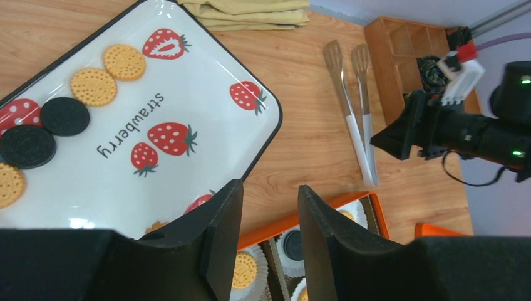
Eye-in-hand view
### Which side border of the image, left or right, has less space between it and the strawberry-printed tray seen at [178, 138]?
left

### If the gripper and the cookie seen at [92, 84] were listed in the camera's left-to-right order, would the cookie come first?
yes

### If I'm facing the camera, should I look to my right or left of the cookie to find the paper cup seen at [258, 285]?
left

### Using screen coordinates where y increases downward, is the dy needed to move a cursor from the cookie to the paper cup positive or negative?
positive

